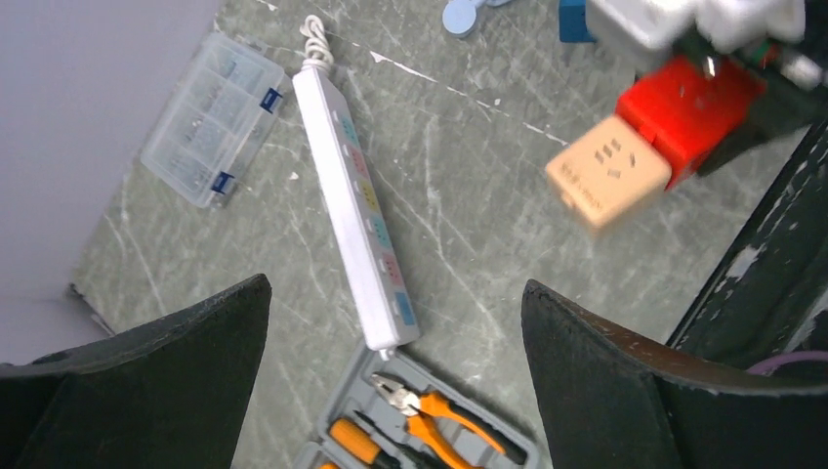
Which of the white power strip at (366, 249) or the beige cube socket at (610, 171) would come nearer the other if slid leftward in the camera's view? -> The beige cube socket
With sorted(objs, key=lambda o: o.x), would the blue cube at (567, 28) appear before or after a detection at the image's centre column? -> After
Seen from the camera, does reaching the white power strip at (366, 249) from its right put the hand between the beige cube socket at (610, 171) and the white power strip at (366, 249)? -> Yes
If a lamp at the camera lit two equally pale objects, which would get less light, the beige cube socket at (610, 171) or the blue cube at (567, 28)? -> The blue cube
Sorting by position in the frame with the highest in the image listed first, which of the blue cube at (567, 28) or the white power strip at (366, 249) comes first? -> The blue cube
If the camera were focused on the beige cube socket at (610, 171), would switching to the white power strip at (366, 249) mean focusing nearer? -> No
